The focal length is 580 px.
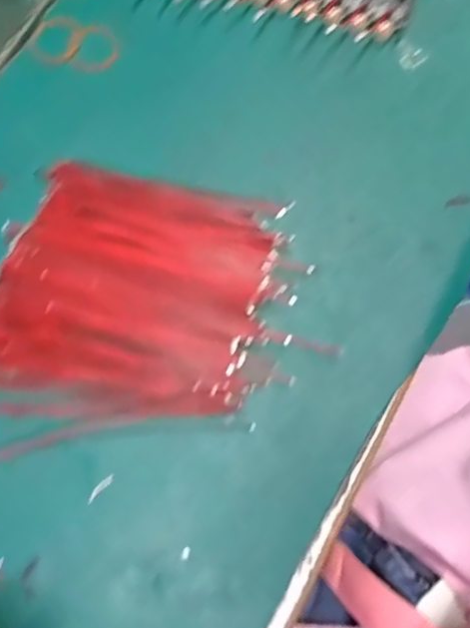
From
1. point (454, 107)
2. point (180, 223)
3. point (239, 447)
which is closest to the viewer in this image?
point (239, 447)

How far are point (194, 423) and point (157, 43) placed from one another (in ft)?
0.77

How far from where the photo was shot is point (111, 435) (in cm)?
29.5

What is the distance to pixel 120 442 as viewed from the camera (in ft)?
0.96

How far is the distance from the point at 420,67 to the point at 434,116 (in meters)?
0.03

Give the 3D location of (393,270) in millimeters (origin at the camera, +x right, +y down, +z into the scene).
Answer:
(85, -23, 319)

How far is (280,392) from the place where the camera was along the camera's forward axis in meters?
0.30

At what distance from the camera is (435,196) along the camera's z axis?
0.34m

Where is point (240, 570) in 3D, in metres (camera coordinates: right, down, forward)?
(0.003, 0.124, 0.276)

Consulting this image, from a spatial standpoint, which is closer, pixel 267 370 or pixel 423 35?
pixel 267 370

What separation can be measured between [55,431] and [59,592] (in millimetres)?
78

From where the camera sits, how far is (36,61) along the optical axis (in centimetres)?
36.4

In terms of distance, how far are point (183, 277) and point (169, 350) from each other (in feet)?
0.13

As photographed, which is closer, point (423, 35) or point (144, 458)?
point (144, 458)

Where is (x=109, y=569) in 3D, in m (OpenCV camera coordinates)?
(-0.062, 0.126, 0.279)

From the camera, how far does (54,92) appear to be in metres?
0.36

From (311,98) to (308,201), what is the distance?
0.07 meters

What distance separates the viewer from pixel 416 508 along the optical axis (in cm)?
37.9

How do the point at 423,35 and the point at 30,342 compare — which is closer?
the point at 30,342

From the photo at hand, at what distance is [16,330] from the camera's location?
11.99 inches

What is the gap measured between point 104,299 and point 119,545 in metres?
0.13

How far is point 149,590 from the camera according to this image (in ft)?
0.90

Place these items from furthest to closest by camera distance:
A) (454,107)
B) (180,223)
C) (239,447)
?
(454,107), (180,223), (239,447)
